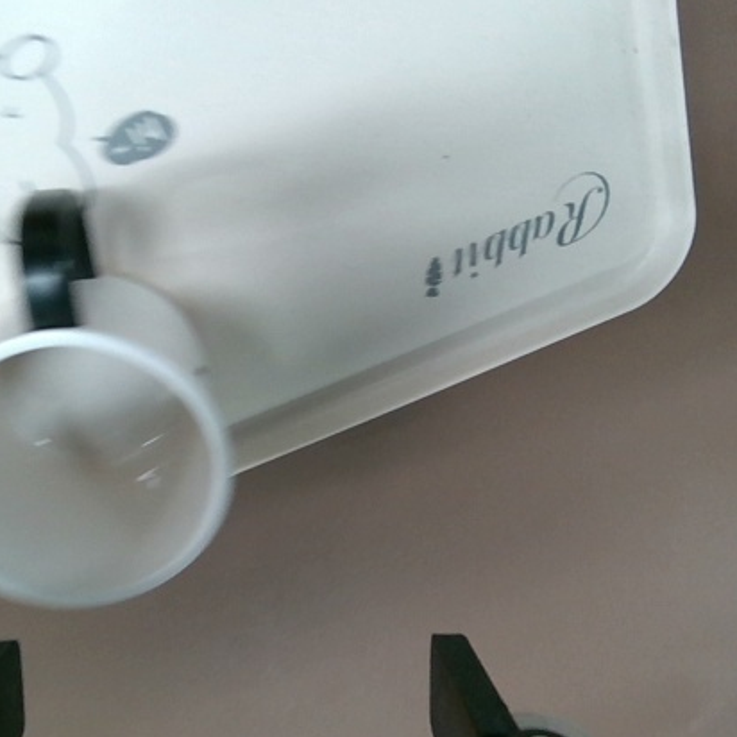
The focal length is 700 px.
Which side of the image, left or right, is farther from the cup?
A: right
B: left
Answer: A
If this photo were mirrored horizontally, on which side of the cup would the gripper appear, right or left?
A: right
B: left
Answer: B
